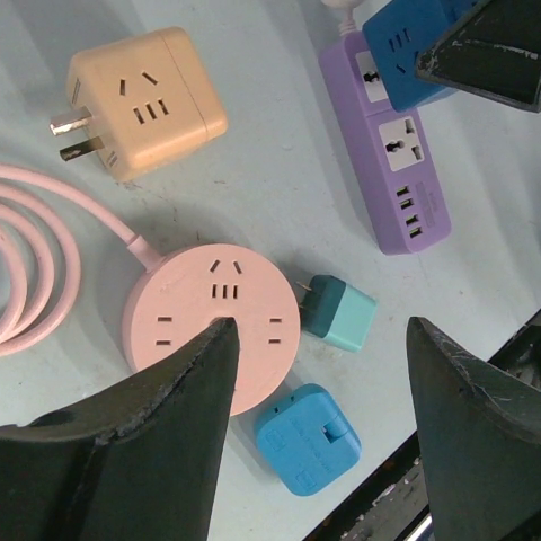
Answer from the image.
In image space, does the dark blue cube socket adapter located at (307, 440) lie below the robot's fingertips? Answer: Yep.
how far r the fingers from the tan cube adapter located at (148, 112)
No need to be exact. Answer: approx 15cm
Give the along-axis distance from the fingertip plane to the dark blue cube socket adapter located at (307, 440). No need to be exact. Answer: Around 3cm to go.
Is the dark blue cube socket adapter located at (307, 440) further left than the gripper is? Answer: Yep.
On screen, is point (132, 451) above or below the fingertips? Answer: In the image, point (132, 451) is below the fingertips.
